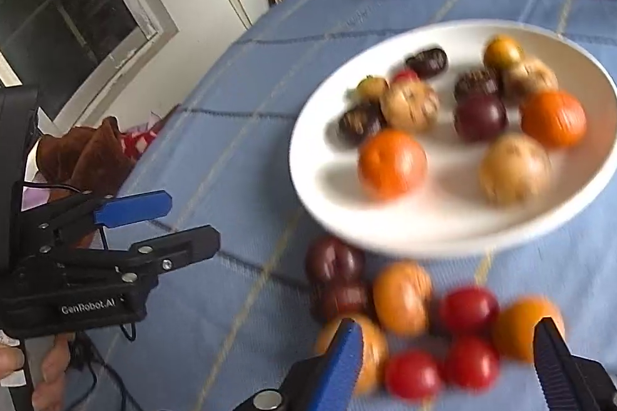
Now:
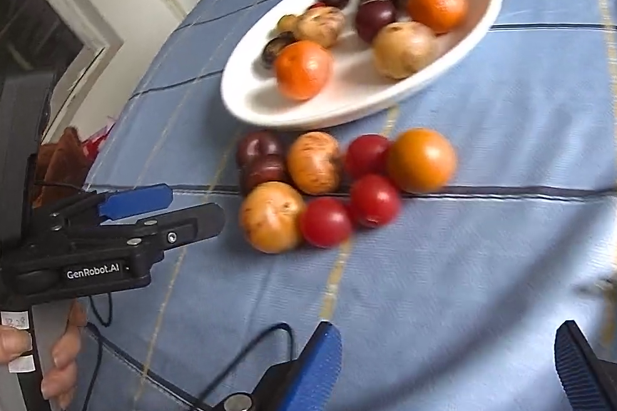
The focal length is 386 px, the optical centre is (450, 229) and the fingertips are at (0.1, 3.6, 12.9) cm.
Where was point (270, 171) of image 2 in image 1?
[353, 304]
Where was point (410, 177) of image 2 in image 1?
[514, 348]
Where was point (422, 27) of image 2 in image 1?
[538, 146]
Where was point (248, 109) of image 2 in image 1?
[319, 192]
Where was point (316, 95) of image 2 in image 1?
[404, 198]
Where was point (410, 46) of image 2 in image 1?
[526, 175]
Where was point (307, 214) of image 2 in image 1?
[392, 362]
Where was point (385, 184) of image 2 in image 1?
[486, 350]
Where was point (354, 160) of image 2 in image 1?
[454, 315]
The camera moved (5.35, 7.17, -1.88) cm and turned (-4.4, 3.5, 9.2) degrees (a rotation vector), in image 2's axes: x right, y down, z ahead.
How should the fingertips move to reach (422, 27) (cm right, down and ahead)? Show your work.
In image 1: (538, 146)
Lens distortion: too large to triangulate
Depth by eye ≈ 25.1 cm
Right of the camera ≈ -2.0 cm
Down from the camera ≈ -14.6 cm
From the fingertips = (right, down, depth) - fingertips = (-2.0, -14.6, 25.1) - (0.1, 3.6, 12.9) = (-2.1, -18.2, 12.2) cm
Between the fingers? no
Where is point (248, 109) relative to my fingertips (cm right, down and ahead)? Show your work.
In image 1: (319, 192)
Lens distortion: too large to triangulate
Depth by eye ≈ 27.8 cm
Right of the camera ≈ -16.7 cm
Down from the camera ≈ -10.0 cm
From the fingertips = (right, down, depth) - fingertips = (-16.7, -10.0, 27.8) - (0.1, 3.6, 12.9) = (-16.8, -13.6, 14.9) cm
Between the fingers? no
